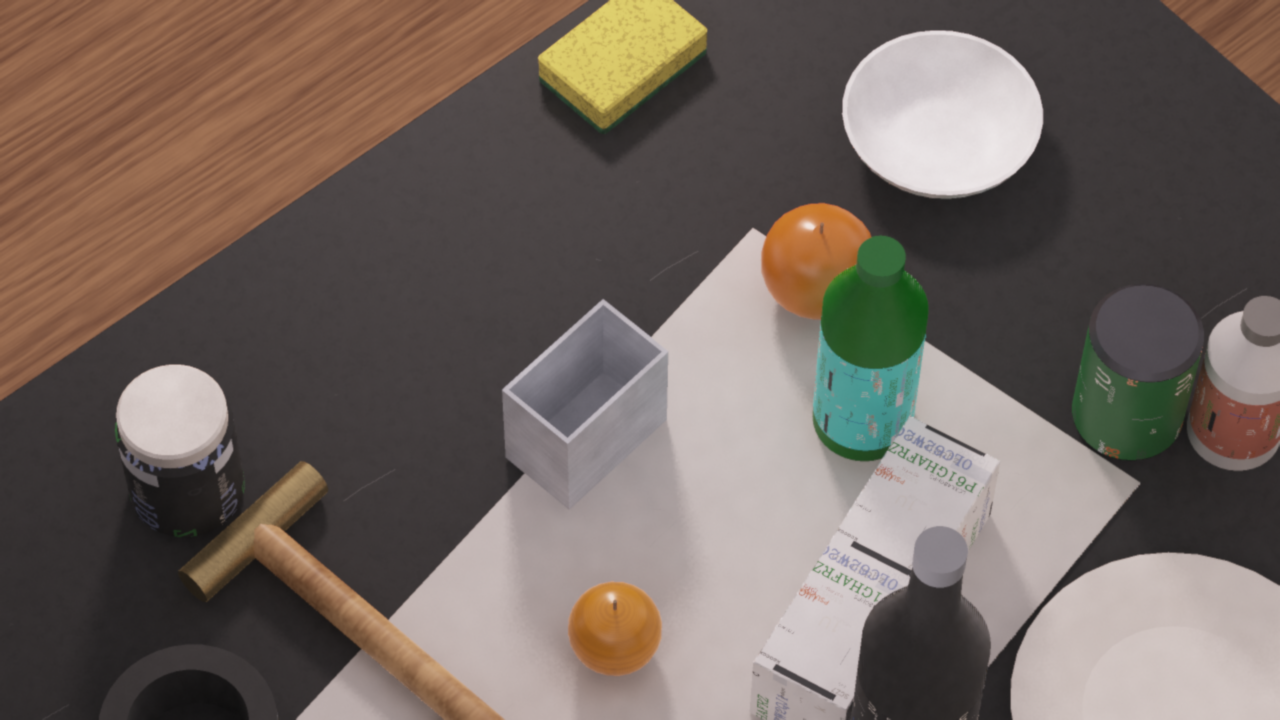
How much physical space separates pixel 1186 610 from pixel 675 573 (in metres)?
0.330

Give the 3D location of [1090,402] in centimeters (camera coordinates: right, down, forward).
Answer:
(29.4, 2.8, 236.7)

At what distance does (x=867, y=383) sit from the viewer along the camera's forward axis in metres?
2.313

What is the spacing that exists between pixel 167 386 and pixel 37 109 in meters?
1.299

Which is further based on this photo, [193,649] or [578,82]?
[578,82]

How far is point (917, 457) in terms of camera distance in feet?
7.603

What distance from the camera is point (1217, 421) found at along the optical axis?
2.359 meters

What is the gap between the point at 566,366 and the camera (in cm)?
237.5

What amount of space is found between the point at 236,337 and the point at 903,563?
49.2 cm

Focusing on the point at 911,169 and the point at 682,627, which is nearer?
the point at 682,627

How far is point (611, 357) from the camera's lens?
240.6 centimetres

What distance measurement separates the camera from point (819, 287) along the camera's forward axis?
7.885 feet

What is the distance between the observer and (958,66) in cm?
254.8

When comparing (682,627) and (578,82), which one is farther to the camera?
(578,82)

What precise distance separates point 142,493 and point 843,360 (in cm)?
45.7

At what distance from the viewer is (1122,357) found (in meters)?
2.316

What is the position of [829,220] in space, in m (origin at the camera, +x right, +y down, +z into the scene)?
(0.126, -0.093, 2.413)
